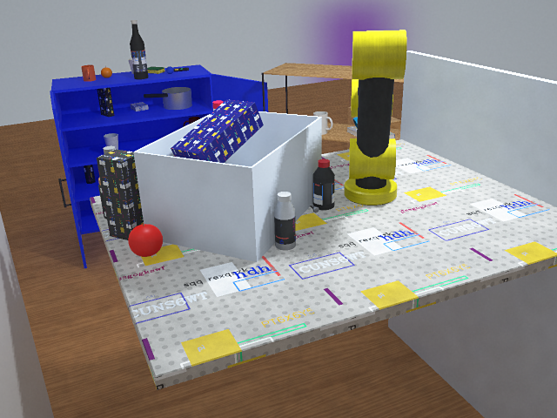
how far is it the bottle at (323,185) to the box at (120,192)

Looks like 50 cm.

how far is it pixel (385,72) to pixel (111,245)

Looks like 75 cm.

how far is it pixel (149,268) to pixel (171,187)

Looks like 19 cm.

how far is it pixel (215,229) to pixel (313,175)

Looks like 33 cm.

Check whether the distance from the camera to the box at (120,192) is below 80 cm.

No.

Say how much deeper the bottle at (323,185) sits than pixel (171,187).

Estimated 19 cm.

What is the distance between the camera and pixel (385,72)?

Estimated at 127 cm.

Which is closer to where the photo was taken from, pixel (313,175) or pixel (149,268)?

It looks like pixel (149,268) is nearer.

